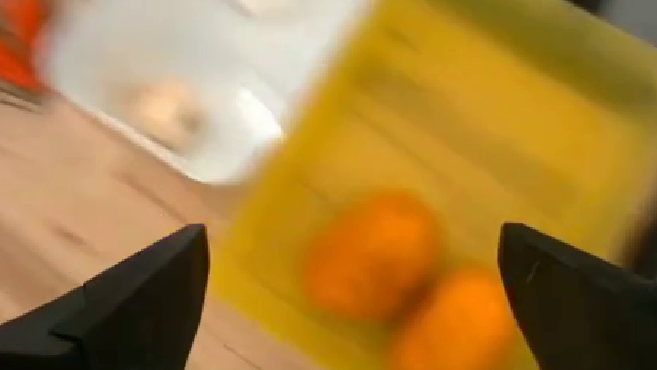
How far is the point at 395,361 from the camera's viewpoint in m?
0.30

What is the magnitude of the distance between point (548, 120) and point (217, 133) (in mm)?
231

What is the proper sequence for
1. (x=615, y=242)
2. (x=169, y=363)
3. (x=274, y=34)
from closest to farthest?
(x=169, y=363)
(x=615, y=242)
(x=274, y=34)

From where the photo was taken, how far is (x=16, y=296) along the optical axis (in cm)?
31.7

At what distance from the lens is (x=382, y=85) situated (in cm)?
33.7

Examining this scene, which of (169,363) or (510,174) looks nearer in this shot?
(169,363)

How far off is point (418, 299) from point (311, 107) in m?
0.15

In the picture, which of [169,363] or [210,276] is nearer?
[169,363]

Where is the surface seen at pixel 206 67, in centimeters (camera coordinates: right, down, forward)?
(-9.0, -8.6, 34.1)

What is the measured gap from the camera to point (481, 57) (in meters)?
0.34

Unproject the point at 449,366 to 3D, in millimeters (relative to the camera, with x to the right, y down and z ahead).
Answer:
(68, 103, 276)

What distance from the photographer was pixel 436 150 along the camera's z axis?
330mm

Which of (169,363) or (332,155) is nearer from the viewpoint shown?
(169,363)

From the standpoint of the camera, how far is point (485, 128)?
33.1cm

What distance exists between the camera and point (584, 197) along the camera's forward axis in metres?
0.32

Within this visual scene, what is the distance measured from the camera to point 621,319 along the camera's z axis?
0.07 meters

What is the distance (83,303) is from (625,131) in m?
0.35

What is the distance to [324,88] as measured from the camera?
0.33 metres

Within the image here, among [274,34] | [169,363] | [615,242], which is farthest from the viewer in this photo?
[274,34]

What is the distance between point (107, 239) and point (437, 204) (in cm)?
22.8

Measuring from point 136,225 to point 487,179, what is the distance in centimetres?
24.3

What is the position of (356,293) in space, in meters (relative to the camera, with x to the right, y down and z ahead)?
(0.016, 0.065, 0.289)

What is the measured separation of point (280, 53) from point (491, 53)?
15.2 centimetres
